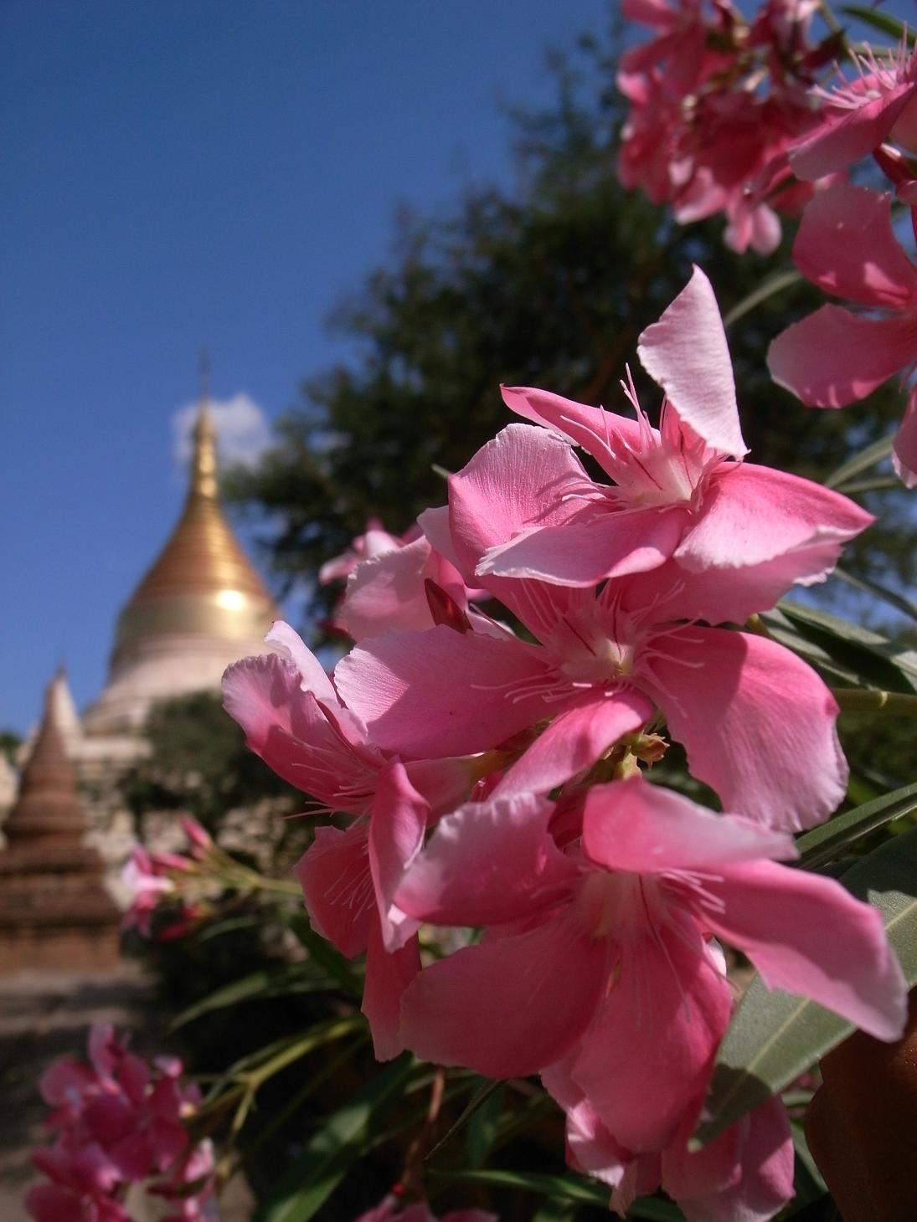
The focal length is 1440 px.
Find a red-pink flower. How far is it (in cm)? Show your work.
Location: (627, 946)
Opposite edges: (396, 902), (892, 953)
Apparent span = sqrt((892 - 396)^2 + (953 - 902)^2) = 499 px
Actual span: about 4.9 cm
Distance = focal length * actual span / apparent span = 1440 * 4.9 / 499 = 14.1 cm
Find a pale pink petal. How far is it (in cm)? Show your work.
Location: (653, 1036)
Opposite edges: (621, 1144), (690, 921)
Apparent span = sqrt((690 - 621)^2 + (1144 - 921)^2) = 233 px
Actual span: about 2.3 cm
Distance = focal length * actual span / apparent span = 1440 * 2.3 / 233 = 14.2 cm
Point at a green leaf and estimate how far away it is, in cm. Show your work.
Location: (565, 1192)
Opposite edges: (430, 1172), (682, 1214)
Apparent span = sqrt((682 - 430)^2 + (1214 - 1172)^2) = 255 px
Actual span: about 3.1 cm
Distance = focal length * actual span / apparent span = 1440 * 3.1 / 255 = 17.5 cm
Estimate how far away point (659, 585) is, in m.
0.144
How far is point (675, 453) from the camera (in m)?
0.147
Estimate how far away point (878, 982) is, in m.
0.139
